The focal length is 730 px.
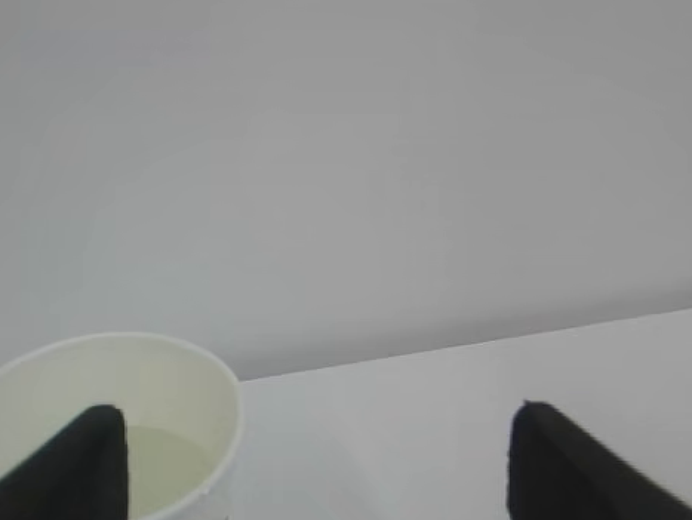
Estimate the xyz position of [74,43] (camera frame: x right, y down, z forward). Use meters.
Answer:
(-0.117, -0.093, 0.311)

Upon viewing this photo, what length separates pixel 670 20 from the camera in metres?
0.417

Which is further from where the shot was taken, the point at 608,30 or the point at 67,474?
the point at 608,30

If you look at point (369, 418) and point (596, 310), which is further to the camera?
point (596, 310)

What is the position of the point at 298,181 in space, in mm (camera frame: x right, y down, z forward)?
(-25, -42, 385)

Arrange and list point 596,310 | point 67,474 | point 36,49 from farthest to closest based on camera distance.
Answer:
point 596,310, point 36,49, point 67,474

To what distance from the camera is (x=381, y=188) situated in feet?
1.330

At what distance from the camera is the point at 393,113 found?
15.12 inches

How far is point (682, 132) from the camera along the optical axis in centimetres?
46.3

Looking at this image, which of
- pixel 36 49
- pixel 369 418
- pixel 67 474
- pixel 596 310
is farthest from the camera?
pixel 596 310

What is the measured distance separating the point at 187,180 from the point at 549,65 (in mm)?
204

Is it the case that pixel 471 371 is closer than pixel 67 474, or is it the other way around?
pixel 67 474

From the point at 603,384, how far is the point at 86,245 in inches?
11.74

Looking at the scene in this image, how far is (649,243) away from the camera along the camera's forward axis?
0.504 meters

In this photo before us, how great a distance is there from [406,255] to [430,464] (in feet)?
0.416

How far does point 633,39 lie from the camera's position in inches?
16.31

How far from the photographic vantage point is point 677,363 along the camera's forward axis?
45.6cm

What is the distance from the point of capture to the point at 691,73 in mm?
441

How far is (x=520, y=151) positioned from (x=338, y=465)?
205mm

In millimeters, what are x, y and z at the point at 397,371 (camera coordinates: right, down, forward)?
(31, 66, 434)

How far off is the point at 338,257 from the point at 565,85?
0.515 ft

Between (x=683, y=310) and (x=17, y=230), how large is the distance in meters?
0.426

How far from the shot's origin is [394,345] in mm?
470
